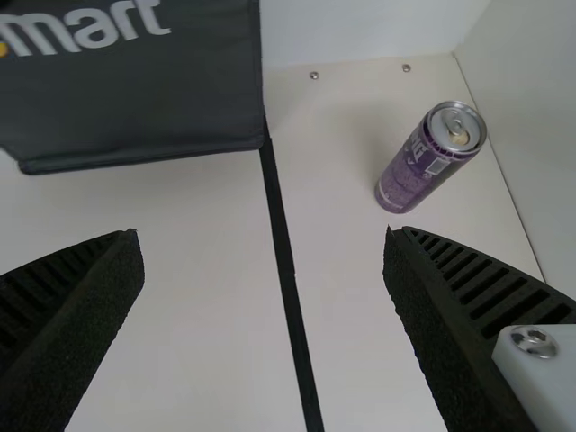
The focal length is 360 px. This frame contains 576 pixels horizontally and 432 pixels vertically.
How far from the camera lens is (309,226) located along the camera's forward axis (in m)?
0.428

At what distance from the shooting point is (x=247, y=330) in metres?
0.384

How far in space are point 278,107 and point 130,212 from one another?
0.235 m

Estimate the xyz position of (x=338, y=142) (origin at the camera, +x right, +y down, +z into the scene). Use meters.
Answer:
(0.066, -0.097, 0.470)

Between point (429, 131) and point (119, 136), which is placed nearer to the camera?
point (429, 131)

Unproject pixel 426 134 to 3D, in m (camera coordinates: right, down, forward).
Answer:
(0.121, -0.071, 0.310)

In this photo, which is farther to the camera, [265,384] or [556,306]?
[265,384]

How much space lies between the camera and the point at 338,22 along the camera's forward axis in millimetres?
450

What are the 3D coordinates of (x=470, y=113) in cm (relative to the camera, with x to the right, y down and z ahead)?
(16.2, -9.1, 31.3)

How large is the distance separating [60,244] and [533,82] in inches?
22.82

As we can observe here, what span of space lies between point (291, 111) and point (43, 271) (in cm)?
42.9

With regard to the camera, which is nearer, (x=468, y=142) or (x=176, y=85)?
(x=468, y=142)

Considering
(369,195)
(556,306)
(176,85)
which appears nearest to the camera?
(556,306)

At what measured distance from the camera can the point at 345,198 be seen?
1.456 feet

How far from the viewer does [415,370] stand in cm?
38.1

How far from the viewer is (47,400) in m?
0.068

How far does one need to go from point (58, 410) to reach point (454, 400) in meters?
0.080

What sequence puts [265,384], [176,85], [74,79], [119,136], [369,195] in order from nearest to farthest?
1. [74,79]
2. [176,85]
3. [265,384]
4. [119,136]
5. [369,195]

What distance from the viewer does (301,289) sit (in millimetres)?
402

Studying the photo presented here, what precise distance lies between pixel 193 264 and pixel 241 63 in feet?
0.725

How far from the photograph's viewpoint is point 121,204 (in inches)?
16.57

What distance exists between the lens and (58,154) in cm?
41.0

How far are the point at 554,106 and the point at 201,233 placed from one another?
0.425m
